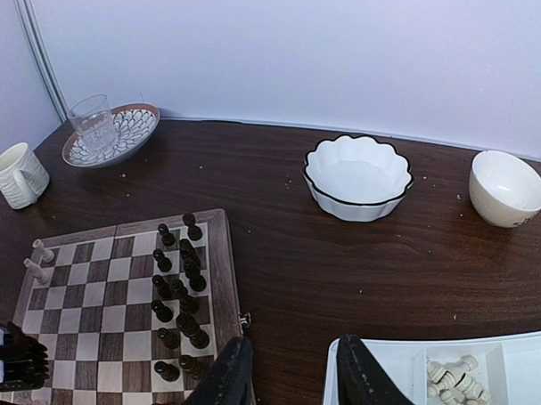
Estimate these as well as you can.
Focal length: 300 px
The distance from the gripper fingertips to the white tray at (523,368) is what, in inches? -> It measures 11.4 inches.
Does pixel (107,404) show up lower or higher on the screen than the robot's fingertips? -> Pixel (107,404) is lower in the camera image.
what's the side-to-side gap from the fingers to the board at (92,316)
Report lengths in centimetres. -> It's 20.7 centimetres to the left.
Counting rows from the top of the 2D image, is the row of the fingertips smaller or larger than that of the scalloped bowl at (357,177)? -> The row number is larger for the fingertips.
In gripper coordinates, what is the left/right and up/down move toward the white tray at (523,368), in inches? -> The sideways and vertical offset from the gripper's axis to the white tray at (523,368) is 9.3 inches to the right and 6.4 inches down.
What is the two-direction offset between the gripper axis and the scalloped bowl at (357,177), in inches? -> Go 3.6 inches to the right and 2.5 inches down.
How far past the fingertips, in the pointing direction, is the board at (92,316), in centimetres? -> 11.1 centimetres in the pointing direction.
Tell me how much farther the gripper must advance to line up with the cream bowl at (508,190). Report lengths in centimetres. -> Roughly 26.5 centimetres.
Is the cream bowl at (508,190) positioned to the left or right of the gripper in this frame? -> Pretty sure it's right.
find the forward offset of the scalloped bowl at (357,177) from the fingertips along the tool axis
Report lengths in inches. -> Close to 12.7 inches.
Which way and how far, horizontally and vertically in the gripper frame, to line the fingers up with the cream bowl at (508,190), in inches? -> Aligning the claw with the cream bowl at (508,190) in the gripper's own frame takes 12.3 inches to the right and 2.3 inches down.
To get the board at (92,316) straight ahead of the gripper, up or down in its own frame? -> For pointing at the board at (92,316), the required vertical shift in the gripper frame is down.
